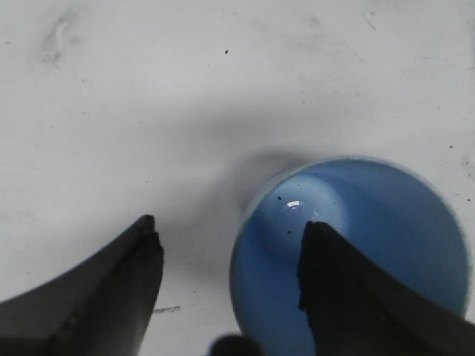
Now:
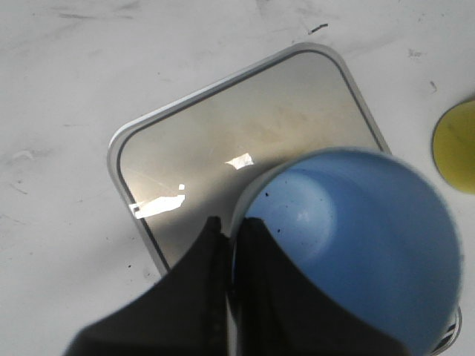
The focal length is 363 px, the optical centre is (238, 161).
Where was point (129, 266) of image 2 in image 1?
[450, 147]
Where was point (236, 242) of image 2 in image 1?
on the gripper
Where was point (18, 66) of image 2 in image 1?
out of view
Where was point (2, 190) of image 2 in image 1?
[352, 17]
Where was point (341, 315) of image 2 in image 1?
on the gripper
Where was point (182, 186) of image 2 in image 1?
out of view
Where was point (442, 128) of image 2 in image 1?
out of view
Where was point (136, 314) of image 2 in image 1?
on the gripper
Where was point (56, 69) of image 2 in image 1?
out of view
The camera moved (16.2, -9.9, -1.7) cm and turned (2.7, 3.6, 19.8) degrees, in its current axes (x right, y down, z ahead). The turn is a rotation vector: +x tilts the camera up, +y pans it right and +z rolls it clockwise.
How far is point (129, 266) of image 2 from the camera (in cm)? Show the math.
In image 1: (450, 147)
Lens distortion: small
With the camera's turn undone = (450, 147) rotated by (-2.7, -3.6, -19.8) degrees = (406, 99)
Shift in x = 406 - 129 = 277 px
Pixels from centre = 406 - 238 = 168 px
Depth = (focal length * move right - pixels from centre * move ahead) / shift = (363 * 16.2 - 168 * (-1.7)) / 277 = (5880.6 - (-285.6)) / 277 = 6166.2 / 277 = 22.3 cm
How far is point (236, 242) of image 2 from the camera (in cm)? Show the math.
In image 1: it moves with the camera, so can't triangulate
Depth by eye ≈ 11.8 cm
